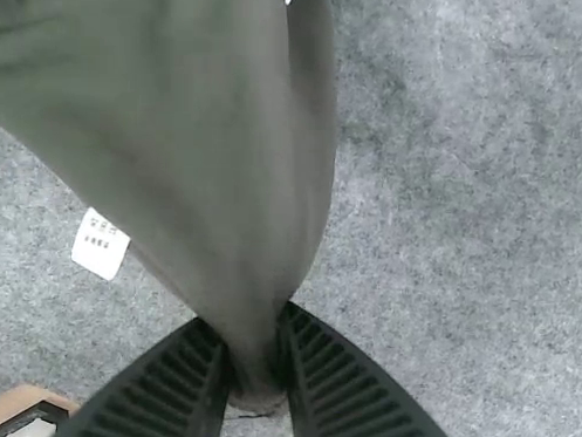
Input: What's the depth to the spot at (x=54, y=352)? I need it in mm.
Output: 247 mm.
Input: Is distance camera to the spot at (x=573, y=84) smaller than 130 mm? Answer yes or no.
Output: No.
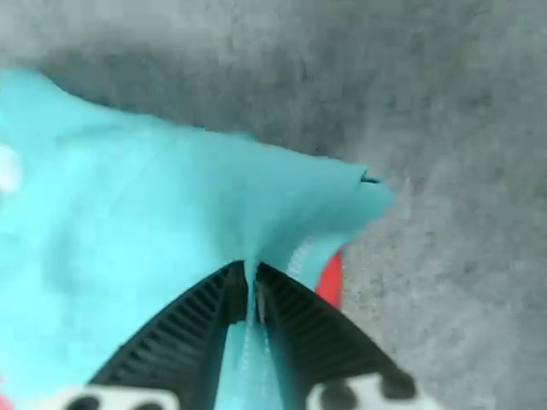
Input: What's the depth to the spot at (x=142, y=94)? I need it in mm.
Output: 188 mm.
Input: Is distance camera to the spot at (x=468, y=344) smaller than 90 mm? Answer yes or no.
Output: No.
